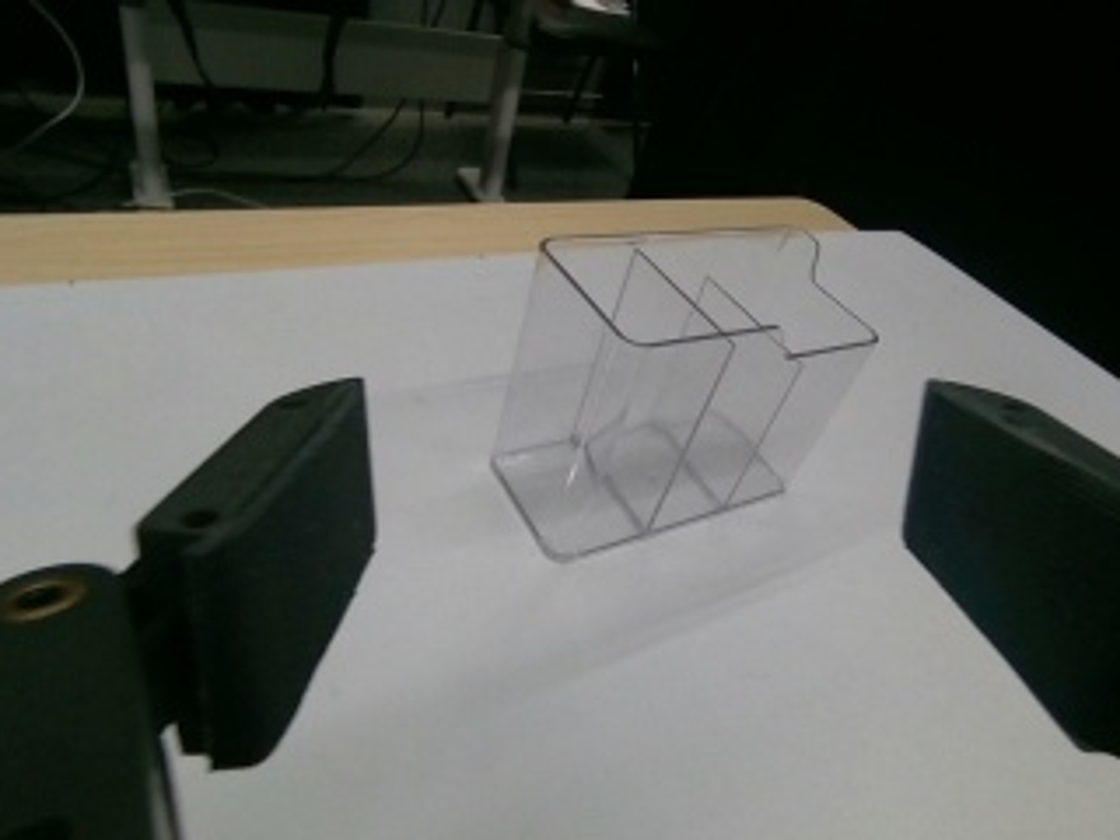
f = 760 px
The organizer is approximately 13.6 cm in width.
